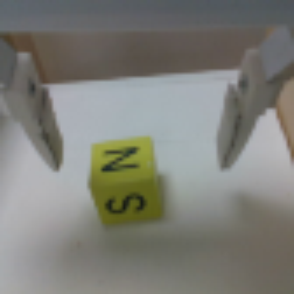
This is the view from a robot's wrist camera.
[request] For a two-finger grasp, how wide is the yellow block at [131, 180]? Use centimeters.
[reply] 3.5 cm
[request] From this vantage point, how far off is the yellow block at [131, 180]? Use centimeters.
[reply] 19.1 cm
